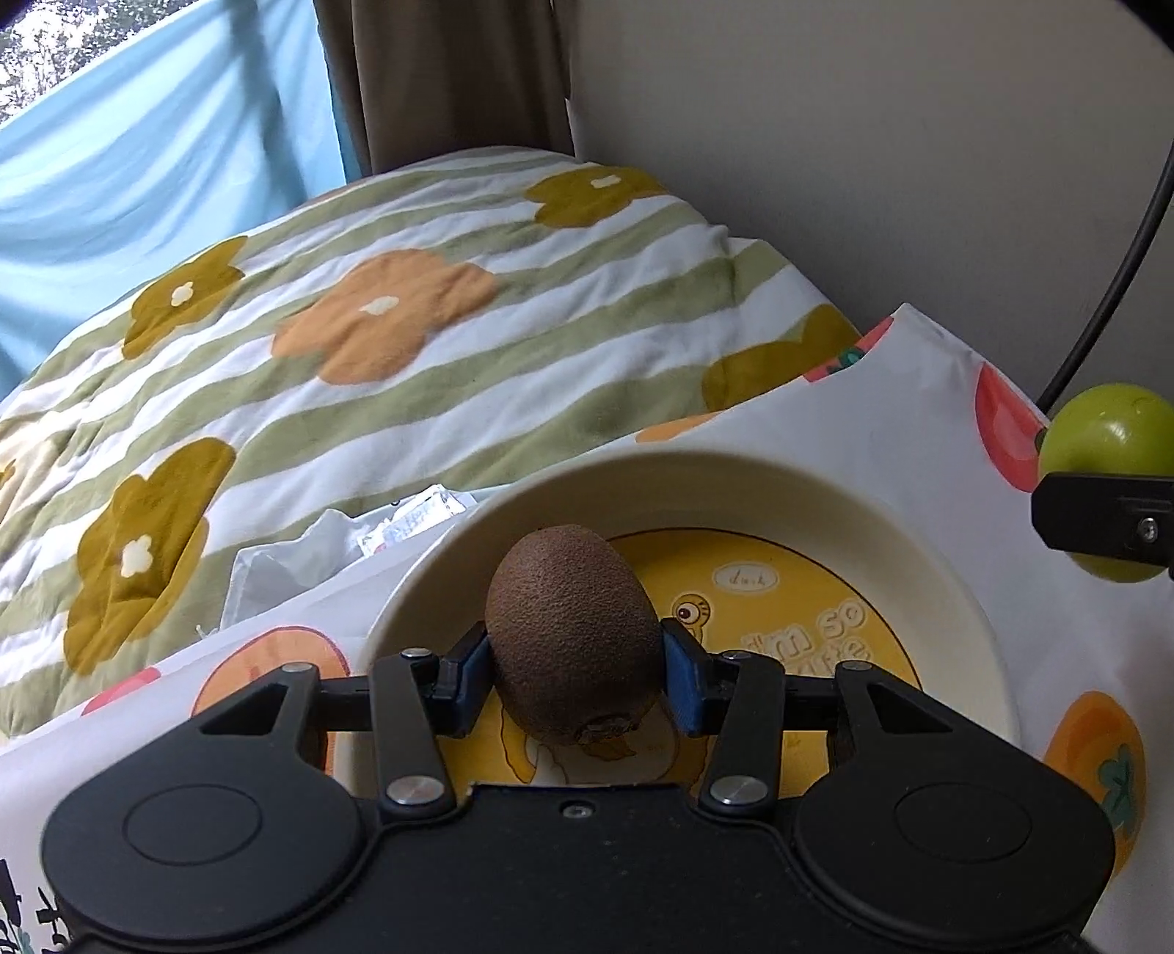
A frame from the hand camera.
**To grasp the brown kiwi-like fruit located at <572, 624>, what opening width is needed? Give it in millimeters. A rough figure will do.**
~42 millimeters

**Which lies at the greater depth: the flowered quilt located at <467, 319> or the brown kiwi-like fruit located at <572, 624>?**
the flowered quilt

